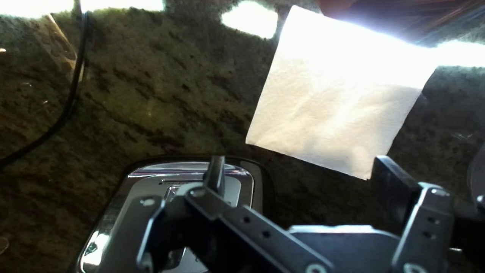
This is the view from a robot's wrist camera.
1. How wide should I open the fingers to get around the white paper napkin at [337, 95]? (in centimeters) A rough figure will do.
16
